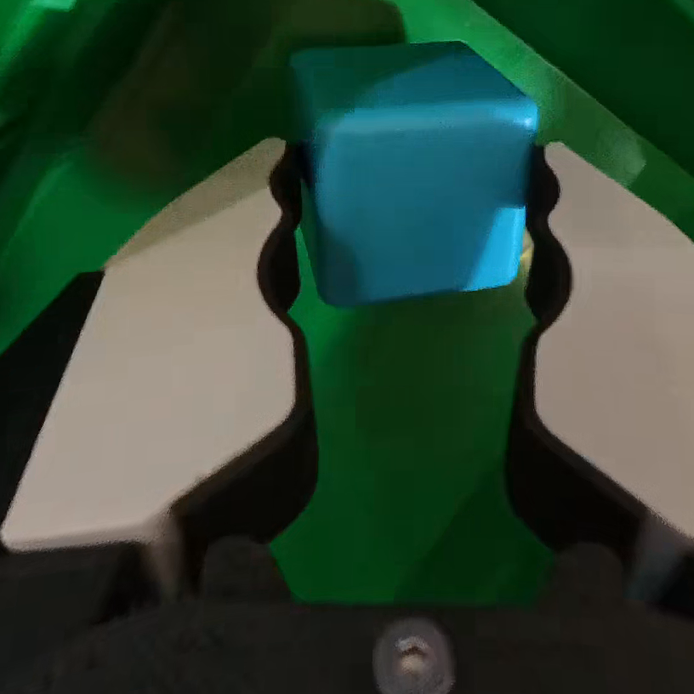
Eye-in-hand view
<question>For this image, determine the depth of pixel (403, 588). Measure in metres. No need to be exact.</question>
<answer>around 0.25 meters</answer>
<question>How much distance separates the camera from pixel (388, 36) in metres? No need to be exact.</question>
<answer>around 0.15 meters</answer>
<question>Say the depth of pixel (436, 223). Measure in metres. No need to be exact.</question>
<answer>around 0.13 meters</answer>
<question>Which sits further from the lens, pixel (172, 282) or pixel (133, 136)?</question>
<answer>pixel (133, 136)</answer>
<question>What depth would a depth sensor at the camera report for pixel (104, 73) in metres? No need to be exact.</question>
<answer>around 0.13 meters</answer>
<question>Need depth of pixel (555, 433) from the camera. Measure in metres. No need to be exact.</question>
<answer>around 0.07 meters</answer>
